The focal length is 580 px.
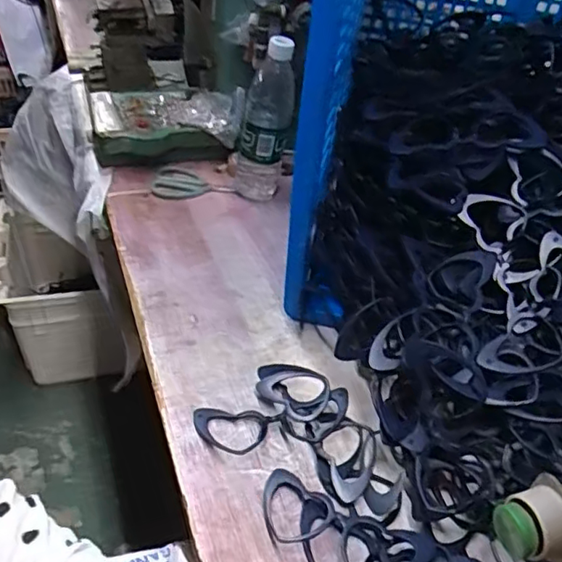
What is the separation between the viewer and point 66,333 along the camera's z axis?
1343mm

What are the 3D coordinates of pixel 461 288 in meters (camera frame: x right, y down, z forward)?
(0.176, 0.007, 0.562)

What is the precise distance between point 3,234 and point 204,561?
118.7 centimetres

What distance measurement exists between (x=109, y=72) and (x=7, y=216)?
68.3 centimetres

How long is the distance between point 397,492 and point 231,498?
14.8cm

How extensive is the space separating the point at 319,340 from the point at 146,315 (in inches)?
7.96

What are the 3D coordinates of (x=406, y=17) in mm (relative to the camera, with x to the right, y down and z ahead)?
(182, -383, 841)

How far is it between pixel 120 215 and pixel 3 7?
1.37 m

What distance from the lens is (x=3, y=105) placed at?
6.200 ft

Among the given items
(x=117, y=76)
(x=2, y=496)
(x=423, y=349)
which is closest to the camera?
(x=2, y=496)

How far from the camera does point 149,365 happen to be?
61.7 cm

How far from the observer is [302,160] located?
56.1cm

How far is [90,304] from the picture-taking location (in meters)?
1.28

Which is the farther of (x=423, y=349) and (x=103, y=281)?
(x=103, y=281)

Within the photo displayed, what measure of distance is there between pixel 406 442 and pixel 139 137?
1.924ft

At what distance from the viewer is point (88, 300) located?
1.27 m

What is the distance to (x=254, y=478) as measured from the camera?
0.53m

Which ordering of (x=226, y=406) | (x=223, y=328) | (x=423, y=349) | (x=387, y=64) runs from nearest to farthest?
1. (x=423, y=349)
2. (x=226, y=406)
3. (x=223, y=328)
4. (x=387, y=64)

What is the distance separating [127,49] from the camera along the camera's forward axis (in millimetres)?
975

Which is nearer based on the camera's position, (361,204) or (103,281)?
(361,204)

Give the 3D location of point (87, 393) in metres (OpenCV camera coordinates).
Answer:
(-0.471, 0.274, 1.410)

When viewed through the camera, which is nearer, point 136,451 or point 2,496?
point 2,496

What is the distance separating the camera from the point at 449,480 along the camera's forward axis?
1.748ft
